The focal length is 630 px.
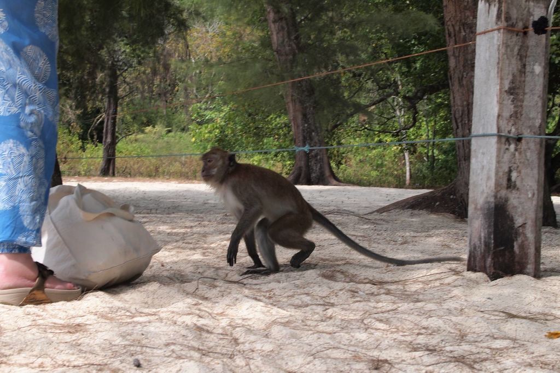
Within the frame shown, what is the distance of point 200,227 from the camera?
707 cm

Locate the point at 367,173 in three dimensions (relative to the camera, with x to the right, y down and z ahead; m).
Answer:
(2.82, -0.43, 20.20)

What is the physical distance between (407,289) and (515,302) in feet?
2.28

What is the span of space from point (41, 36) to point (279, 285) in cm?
212

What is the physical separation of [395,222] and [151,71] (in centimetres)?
1397

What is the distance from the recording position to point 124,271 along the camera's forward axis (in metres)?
3.82

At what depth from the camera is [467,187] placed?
25.2 ft

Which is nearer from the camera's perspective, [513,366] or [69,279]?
[513,366]

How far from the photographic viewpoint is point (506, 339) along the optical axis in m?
2.95

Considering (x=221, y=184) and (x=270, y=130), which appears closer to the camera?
(x=221, y=184)

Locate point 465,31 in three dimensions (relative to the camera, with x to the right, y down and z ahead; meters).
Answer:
(2.13, -1.78, 7.19)

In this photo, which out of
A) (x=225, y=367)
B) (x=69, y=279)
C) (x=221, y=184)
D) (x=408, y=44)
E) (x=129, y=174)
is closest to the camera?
(x=225, y=367)

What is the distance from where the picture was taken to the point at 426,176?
59.1 feet

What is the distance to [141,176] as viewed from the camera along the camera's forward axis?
20.1 m

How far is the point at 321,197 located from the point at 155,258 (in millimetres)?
6811

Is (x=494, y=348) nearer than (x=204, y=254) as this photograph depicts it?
Yes

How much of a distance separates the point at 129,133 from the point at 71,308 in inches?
944

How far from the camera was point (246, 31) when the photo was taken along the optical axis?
21.2 meters

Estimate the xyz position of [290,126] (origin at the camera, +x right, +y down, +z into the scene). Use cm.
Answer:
(34, -204, 2108)

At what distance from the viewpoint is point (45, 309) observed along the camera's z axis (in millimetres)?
3236

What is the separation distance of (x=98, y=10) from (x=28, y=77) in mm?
6218

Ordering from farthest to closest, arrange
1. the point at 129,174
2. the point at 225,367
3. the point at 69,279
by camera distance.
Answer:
the point at 129,174 → the point at 69,279 → the point at 225,367

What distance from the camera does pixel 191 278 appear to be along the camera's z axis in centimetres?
441
